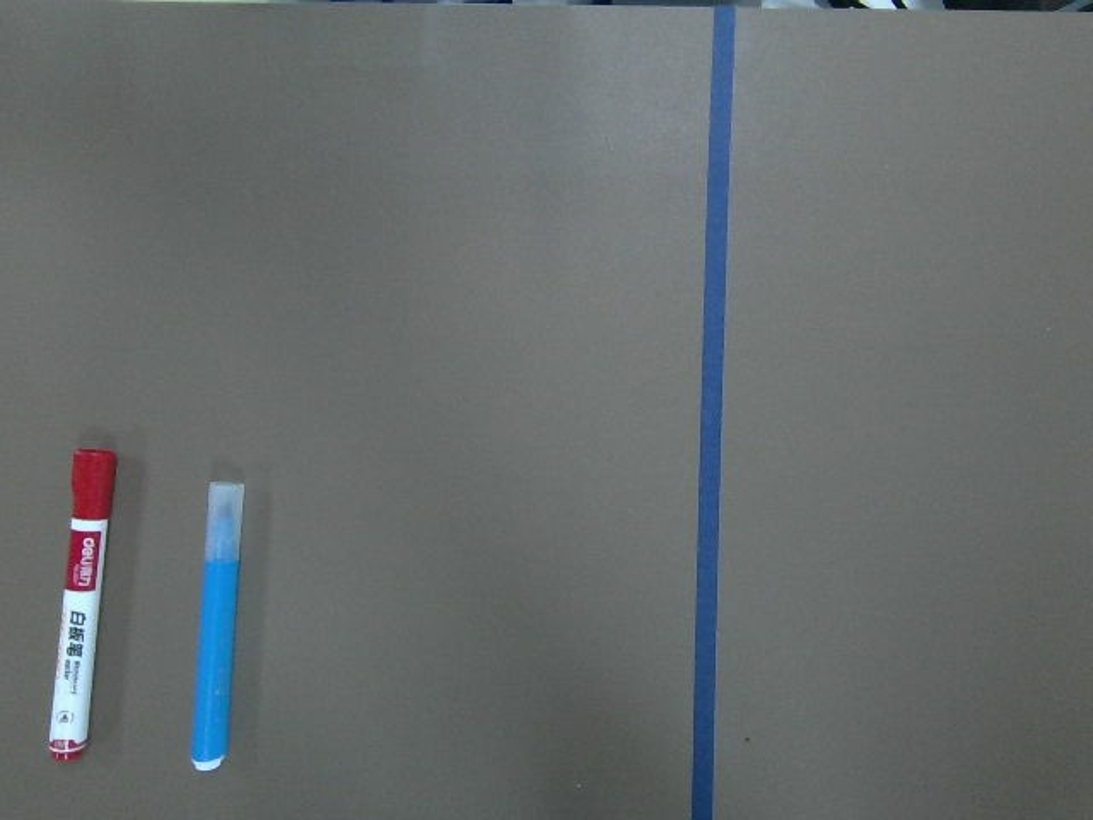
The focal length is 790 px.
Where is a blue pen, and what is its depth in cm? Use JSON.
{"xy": [226, 496], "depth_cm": 36.1}
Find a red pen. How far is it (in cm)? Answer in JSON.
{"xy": [93, 465], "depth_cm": 35.7}
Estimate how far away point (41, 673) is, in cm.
37.2
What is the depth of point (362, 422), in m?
0.37
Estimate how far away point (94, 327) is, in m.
0.37
